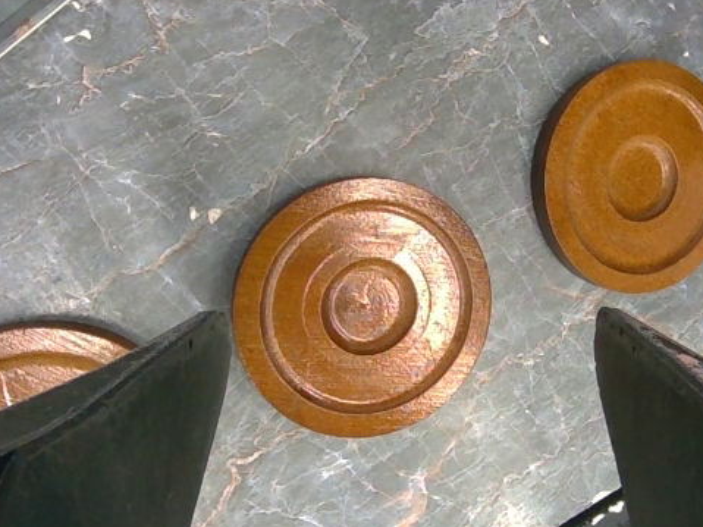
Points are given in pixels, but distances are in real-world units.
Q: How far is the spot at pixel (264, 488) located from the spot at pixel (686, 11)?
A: About 0.294m.
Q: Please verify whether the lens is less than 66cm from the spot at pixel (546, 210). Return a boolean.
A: True
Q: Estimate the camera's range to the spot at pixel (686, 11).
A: About 0.289m.
